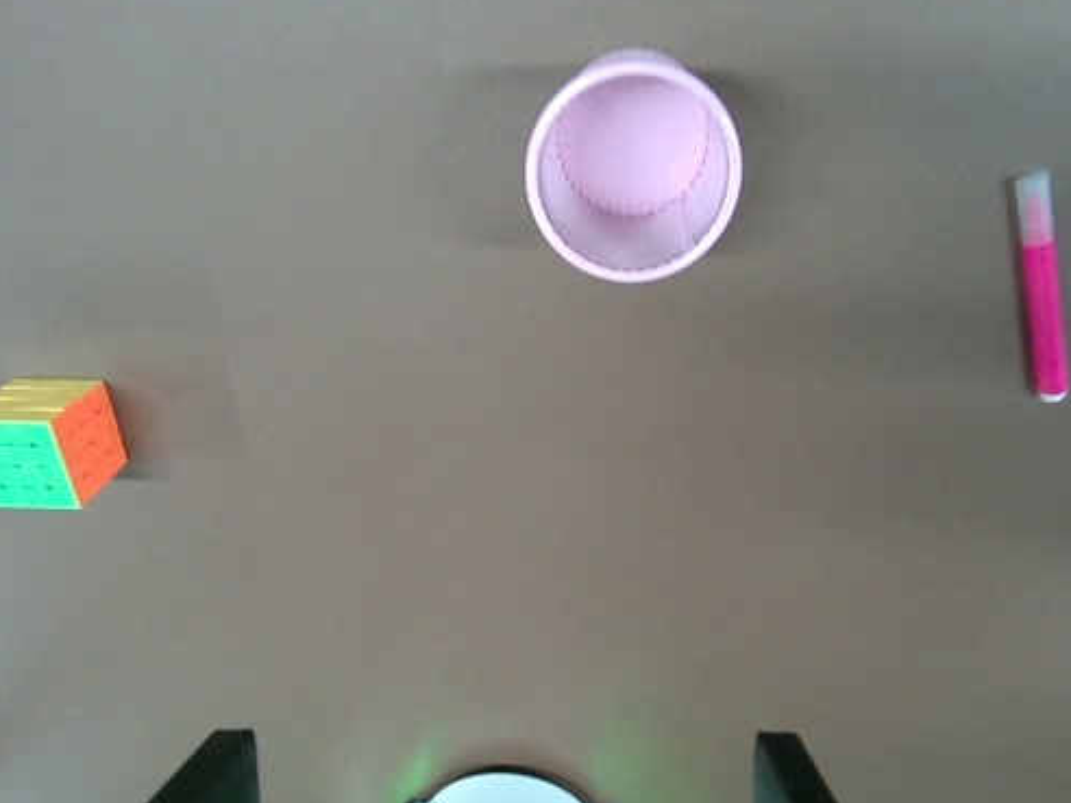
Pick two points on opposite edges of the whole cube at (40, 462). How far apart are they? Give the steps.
Real size ≈ 8.1 cm
Endpoints: (40, 379), (40, 510)
Size in the image = 510 − 379 = 131 px
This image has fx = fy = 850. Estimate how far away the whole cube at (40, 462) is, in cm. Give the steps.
Depth = focal length × real size / size in the image = 850 × 8.1 / 131 = 52.6 cm
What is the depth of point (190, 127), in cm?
44.6
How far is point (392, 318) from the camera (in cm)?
49.3
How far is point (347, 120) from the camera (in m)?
0.439
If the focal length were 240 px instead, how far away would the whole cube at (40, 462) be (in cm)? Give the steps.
Depth = focal length × real size / size in the image = 240 × 8.1 / 131 = 14.8 cm
